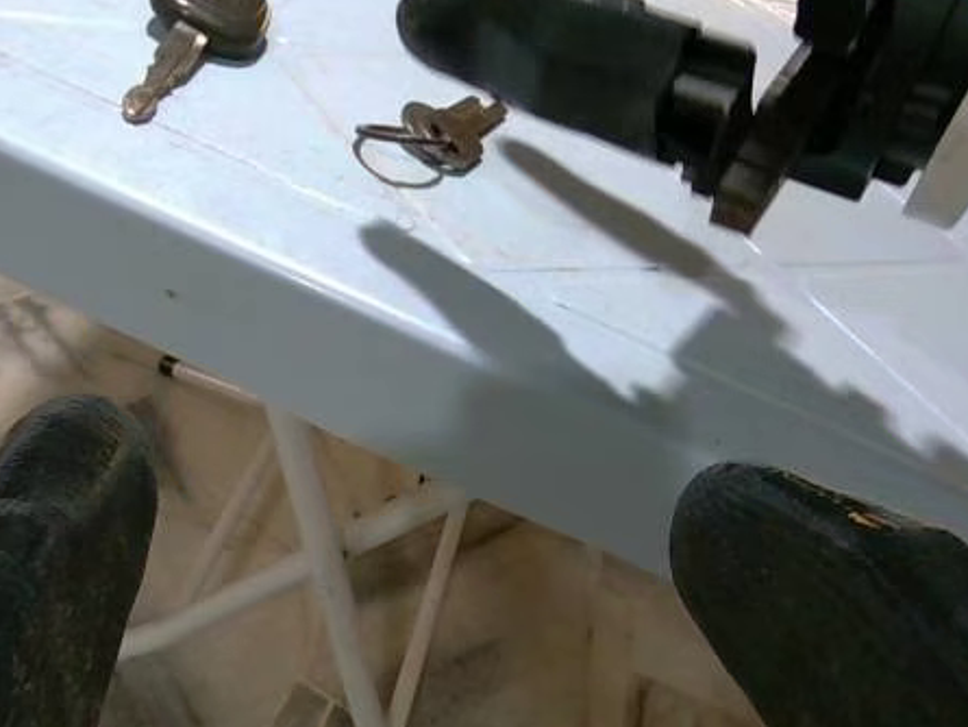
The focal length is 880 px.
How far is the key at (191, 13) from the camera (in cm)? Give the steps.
Actual size: about 3.2 cm
Opposite edges: (151, 4), (265, 32)
Size in pixels = sqrt((265 - 151)^2 + (32 - 4)^2) = 117 px
Depth = focal length * actual size / size in pixels = 880 * 3.2 / 117 = 24.1 cm
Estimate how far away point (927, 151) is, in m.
0.14
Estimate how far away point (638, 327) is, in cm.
22.1
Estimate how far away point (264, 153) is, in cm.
22.6
